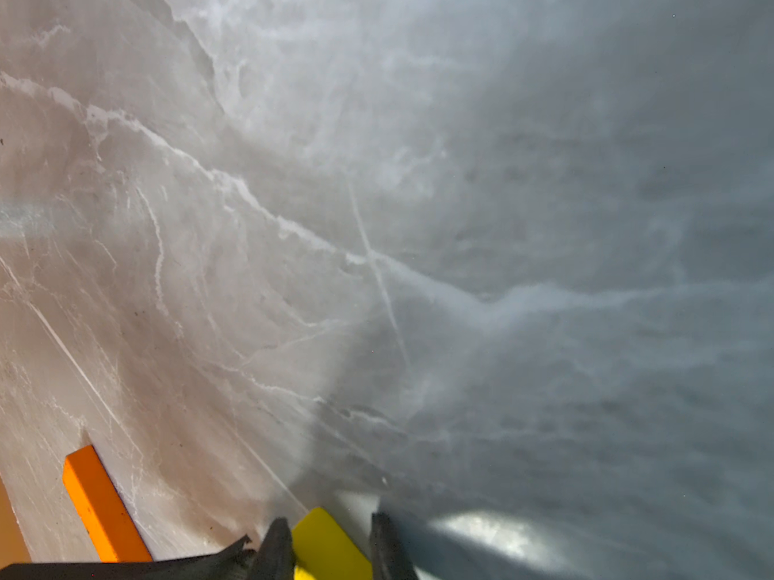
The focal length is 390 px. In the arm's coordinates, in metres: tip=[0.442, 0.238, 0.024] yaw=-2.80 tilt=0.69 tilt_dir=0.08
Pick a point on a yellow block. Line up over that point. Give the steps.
Yellow block: at (330, 564)
Where the gripper would land: (356, 516)
Error right in the picture ≈ -0.002 m
Error up in the picture ≈ -0.009 m
Picture right, in the arm's axes = (cos(yaw), sin(yaw)) = (cos(-2.80), sin(-2.80)) = (-0.942, -0.335)
Picture up, in the arm's axes = (-sin(yaw), cos(yaw)) = (0.335, -0.942)
Move = error right × picture right + error up × picture up = -0.002 × (-0.942, -0.335) + (-0.009) × (0.335, -0.942) = (-0.001, 0.009) m
Target = tip + move = (0.442, 0.238) + (-0.001, 0.009) = (0.441, 0.247) m
Length of the move = √((-0.001)² + 0.009²) = 0.009 m
Lined up to begin with (within 0.02 m)? 0.009 < 0.02, so yes
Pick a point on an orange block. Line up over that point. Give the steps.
Orange block: at (115, 538)
Where the gripper would land: (356, 516)
Error right in the picture ≈ -0.145 m
Error up in the picture ≈ -0.089 m
Picture right, in the arm's axes = (cos(yaw), sin(yaw)) = (cos(-2.80), sin(-2.80)) = (-0.942, -0.335)
Picture up, in the arm's axes = (-sin(yaw), cos(yaw)) = (0.335, -0.942)
Move = error right × picture right + error up × picture up = -0.145 × (-0.942, -0.335) + (-0.089) × (0.335, -0.942) = (0.107, 0.132) m
Target = tip + move = (0.442, 0.238) + (0.107, 0.132) = (0.549, 0.370) m
Length of the move = √(0.107² + 0.132²) = 0.170 m
Lined up to begin with (within 0.02 m)? 0.170 ≥ 0.02, so no
